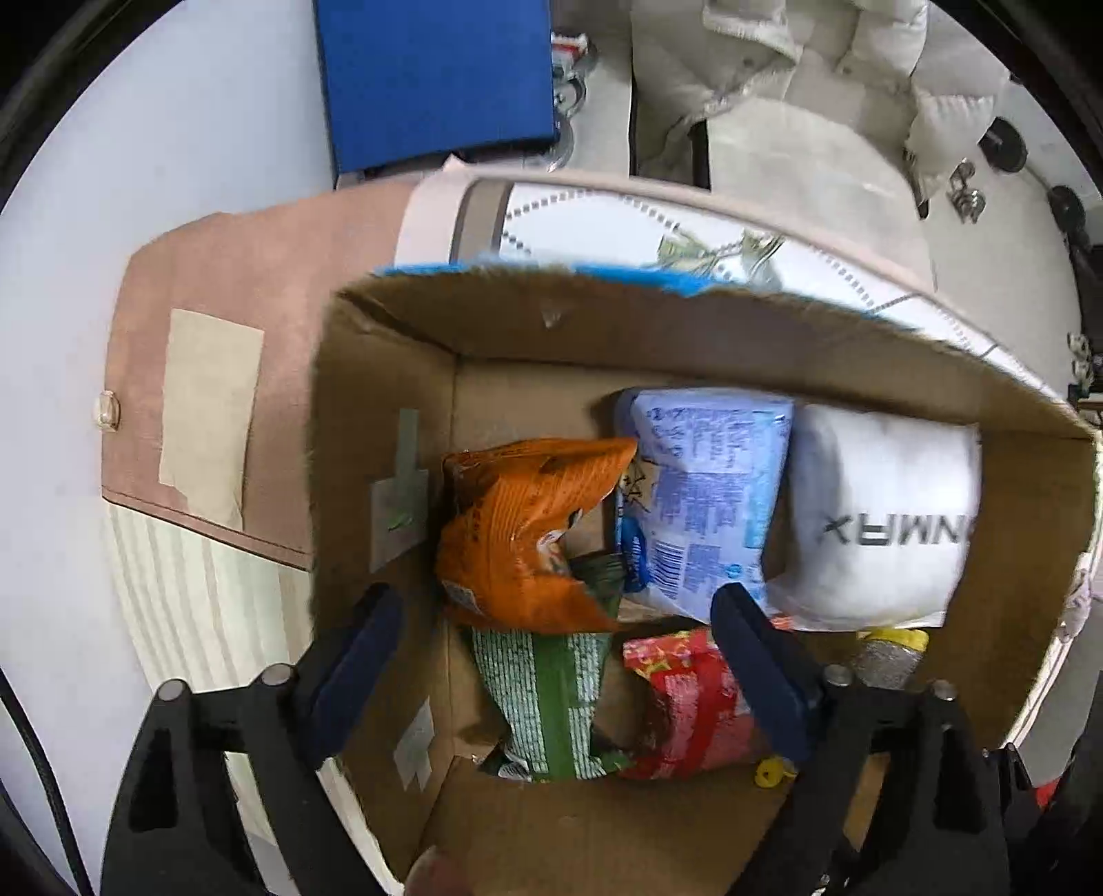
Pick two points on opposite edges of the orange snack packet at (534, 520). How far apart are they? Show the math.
Real size: about 7.0 cm
Edge pixels: (526, 629), (541, 439)
Apparent size = sqrt((541 - 526)^2 + (629 - 439)^2) = 191 px
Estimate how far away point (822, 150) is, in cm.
41.1
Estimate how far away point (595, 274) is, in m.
0.08
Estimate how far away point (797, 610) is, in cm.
15.9
